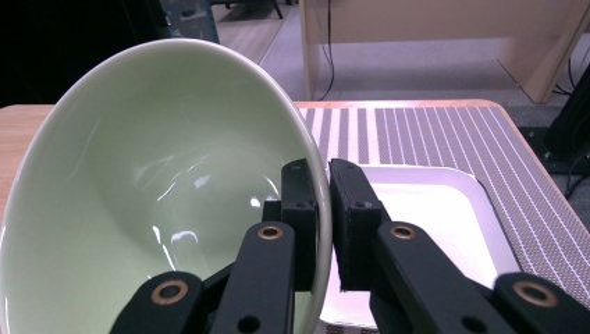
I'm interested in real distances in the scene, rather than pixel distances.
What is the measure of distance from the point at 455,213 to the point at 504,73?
1.951 meters

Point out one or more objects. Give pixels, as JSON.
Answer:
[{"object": "bowl", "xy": [138, 209]}]

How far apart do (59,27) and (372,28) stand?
4.174 ft

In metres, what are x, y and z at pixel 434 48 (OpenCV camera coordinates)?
(0.988, -0.835, 2.116)

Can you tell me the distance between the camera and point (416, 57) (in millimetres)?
2038

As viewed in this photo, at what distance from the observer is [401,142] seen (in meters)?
0.346

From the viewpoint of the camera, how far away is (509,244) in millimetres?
236

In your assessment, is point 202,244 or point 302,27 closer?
point 202,244

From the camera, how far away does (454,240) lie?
24.4 cm

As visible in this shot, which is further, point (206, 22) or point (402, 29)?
point (206, 22)

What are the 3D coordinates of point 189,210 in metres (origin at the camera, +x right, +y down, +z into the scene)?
(-0.054, 0.023, 0.157)

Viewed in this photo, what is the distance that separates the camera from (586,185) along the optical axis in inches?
43.95

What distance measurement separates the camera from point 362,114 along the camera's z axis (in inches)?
15.58

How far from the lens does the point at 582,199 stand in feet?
3.520

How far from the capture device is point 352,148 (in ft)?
1.139

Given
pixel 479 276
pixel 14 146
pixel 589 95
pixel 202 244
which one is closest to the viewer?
pixel 202 244

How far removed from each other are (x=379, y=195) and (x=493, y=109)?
216mm

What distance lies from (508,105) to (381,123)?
1547 millimetres
